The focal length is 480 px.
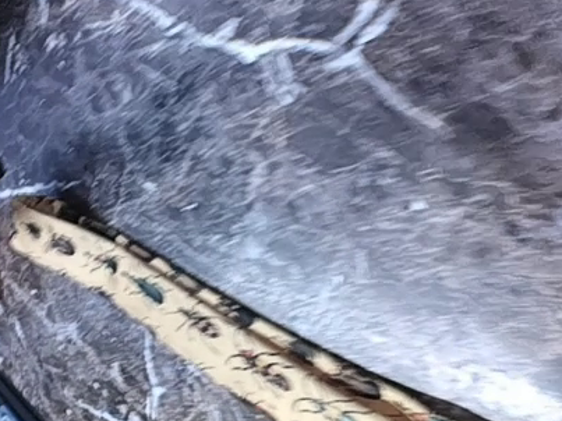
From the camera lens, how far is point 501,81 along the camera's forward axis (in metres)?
0.14

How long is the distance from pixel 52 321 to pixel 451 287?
296 millimetres

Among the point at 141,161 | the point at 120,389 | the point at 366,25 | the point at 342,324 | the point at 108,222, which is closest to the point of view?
the point at 366,25

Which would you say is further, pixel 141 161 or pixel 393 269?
pixel 141 161

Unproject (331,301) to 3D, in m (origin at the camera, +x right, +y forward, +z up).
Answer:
(0.020, 0.188, -0.036)

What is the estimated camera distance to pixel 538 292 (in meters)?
0.14

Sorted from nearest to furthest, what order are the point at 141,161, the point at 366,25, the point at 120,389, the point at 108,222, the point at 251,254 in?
1. the point at 366,25
2. the point at 251,254
3. the point at 141,161
4. the point at 108,222
5. the point at 120,389

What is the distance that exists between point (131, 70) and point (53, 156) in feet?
0.33

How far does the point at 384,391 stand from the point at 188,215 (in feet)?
0.40

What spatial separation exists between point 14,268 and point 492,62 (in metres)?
0.38

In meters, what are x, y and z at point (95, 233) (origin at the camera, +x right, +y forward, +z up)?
(-0.107, 0.262, -0.013)

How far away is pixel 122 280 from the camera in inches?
9.91

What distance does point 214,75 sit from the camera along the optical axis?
205 mm

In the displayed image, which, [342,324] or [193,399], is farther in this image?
[193,399]

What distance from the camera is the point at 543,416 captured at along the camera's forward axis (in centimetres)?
14.2

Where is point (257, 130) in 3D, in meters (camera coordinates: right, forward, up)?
(-0.010, 0.196, 0.033)

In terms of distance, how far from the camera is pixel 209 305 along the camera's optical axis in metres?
0.22

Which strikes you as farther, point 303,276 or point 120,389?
point 120,389

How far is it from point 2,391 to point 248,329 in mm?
399

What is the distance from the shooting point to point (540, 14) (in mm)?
128

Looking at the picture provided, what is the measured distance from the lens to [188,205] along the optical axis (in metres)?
0.23

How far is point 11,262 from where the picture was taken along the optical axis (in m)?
0.36

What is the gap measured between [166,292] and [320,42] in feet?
0.46
